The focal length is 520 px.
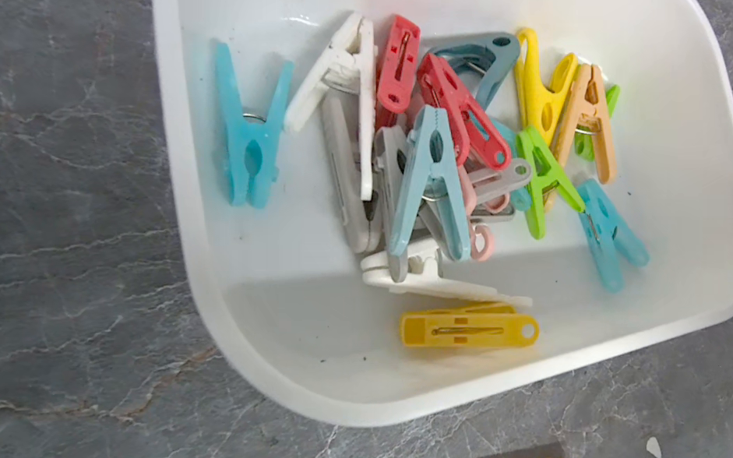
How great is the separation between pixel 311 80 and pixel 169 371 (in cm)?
11.0

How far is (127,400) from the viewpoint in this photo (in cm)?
18.7

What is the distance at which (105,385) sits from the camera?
0.611 feet

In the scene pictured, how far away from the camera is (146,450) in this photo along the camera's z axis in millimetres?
185

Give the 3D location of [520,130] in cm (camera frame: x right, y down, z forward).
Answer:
(8.0, -4.7, 25.9)

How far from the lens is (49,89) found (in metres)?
0.202

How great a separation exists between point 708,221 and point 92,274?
10.11 inches

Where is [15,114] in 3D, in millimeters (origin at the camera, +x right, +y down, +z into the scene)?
(-106, -33, 197)

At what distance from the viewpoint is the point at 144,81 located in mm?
212

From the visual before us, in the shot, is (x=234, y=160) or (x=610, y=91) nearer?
(x=234, y=160)

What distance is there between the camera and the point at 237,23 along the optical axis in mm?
217

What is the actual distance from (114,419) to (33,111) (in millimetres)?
96

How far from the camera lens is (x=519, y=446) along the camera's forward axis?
0.731 ft

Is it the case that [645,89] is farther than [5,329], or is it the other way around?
[645,89]

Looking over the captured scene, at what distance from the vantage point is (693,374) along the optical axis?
0.266 meters

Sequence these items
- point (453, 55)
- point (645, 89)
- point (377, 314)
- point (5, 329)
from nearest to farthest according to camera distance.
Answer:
1. point (5, 329)
2. point (377, 314)
3. point (453, 55)
4. point (645, 89)

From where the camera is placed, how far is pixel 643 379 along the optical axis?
253mm

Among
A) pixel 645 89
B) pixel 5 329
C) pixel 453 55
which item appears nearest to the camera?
pixel 5 329

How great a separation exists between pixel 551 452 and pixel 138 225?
0.623 ft

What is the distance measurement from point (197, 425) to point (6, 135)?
103 millimetres

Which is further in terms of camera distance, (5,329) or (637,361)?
(637,361)

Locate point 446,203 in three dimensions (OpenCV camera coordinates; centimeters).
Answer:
(3.3, -0.9, 20.1)

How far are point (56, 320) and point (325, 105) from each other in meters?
0.113
